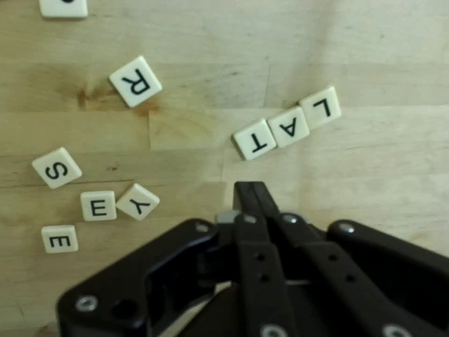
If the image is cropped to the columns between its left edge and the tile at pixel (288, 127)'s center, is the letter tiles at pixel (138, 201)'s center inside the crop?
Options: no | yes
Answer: yes
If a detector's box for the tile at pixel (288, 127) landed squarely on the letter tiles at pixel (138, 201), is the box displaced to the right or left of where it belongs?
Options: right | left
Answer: left
